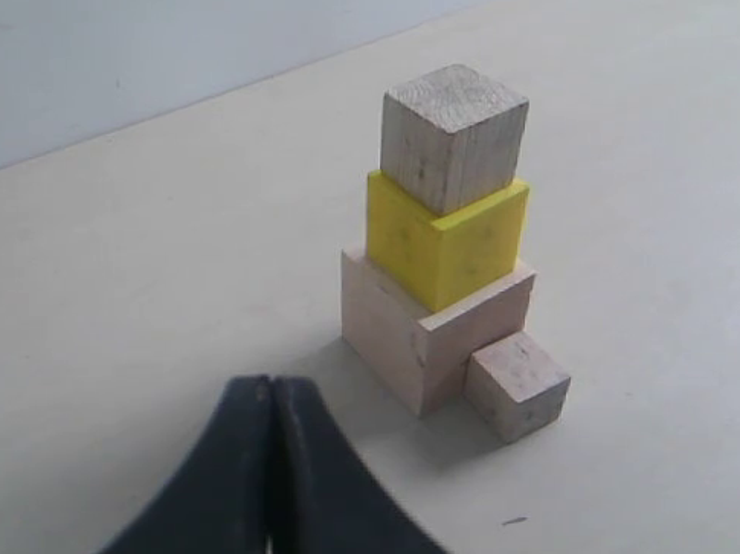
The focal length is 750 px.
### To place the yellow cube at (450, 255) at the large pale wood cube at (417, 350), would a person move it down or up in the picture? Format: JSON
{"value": "down"}

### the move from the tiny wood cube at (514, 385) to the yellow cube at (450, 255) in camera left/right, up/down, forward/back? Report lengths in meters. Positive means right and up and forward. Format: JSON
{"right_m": -0.041, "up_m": 0.068, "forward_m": -0.036}

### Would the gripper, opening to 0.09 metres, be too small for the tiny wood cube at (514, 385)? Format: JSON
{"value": false}

